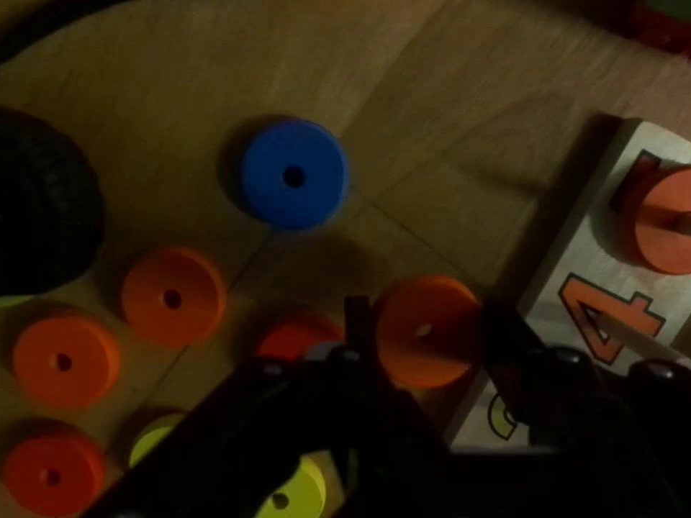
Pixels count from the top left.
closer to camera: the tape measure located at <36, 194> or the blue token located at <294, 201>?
The tape measure
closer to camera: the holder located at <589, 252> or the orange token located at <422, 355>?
The orange token
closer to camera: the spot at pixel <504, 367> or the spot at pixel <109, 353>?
The spot at pixel <504, 367>
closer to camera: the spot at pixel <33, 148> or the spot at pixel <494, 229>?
The spot at pixel <33, 148>
